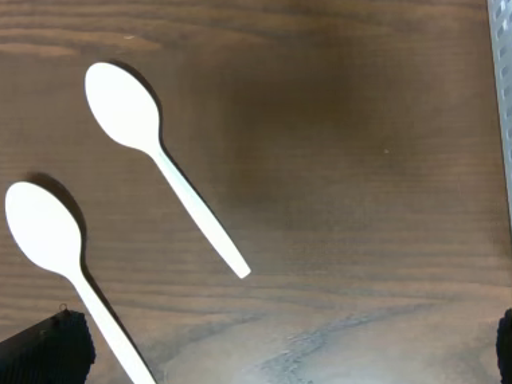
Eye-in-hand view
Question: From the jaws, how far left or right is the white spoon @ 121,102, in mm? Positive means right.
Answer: -112

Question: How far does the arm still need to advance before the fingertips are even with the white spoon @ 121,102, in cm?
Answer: 21.6

